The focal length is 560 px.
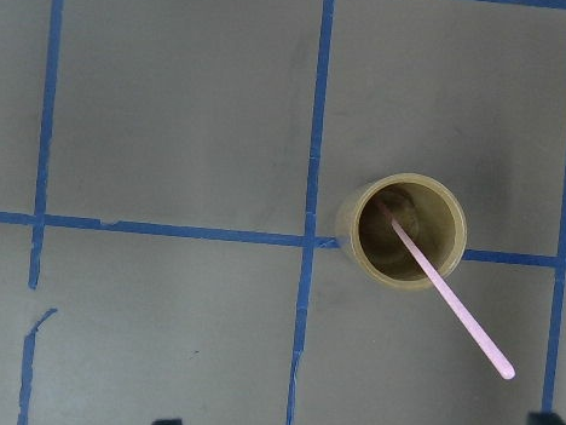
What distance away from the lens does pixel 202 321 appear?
0.52 m

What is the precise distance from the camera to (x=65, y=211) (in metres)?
0.52

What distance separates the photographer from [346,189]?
20.24 inches

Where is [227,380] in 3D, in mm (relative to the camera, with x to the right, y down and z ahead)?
(-50, 155, 518)

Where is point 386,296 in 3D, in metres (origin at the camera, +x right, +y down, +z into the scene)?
(0.096, 0.077, 0.515)

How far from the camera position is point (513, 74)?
1.677 feet

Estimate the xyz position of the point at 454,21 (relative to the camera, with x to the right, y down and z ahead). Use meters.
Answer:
(0.157, -0.175, 0.512)

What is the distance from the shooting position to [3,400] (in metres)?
0.52

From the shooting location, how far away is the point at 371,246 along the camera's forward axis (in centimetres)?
50.7

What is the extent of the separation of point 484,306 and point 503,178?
120 millimetres

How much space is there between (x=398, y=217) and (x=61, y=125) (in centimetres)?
31.4

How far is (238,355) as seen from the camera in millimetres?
517

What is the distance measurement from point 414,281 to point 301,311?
0.15 meters

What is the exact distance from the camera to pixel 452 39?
51.2 centimetres

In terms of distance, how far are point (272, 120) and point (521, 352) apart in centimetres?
31.7

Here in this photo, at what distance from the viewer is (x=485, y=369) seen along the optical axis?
514 millimetres

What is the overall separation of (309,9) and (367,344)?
0.31 m

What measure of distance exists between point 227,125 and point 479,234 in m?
0.25
